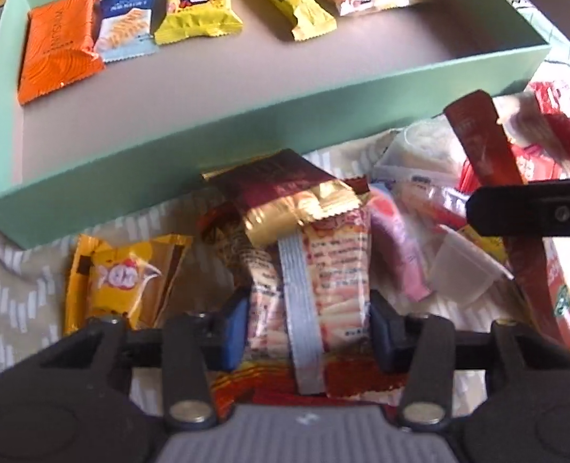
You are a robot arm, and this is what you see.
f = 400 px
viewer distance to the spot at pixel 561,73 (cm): 29.3
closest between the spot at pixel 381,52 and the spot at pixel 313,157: spot at pixel 313,157
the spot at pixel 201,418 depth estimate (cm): 6.1
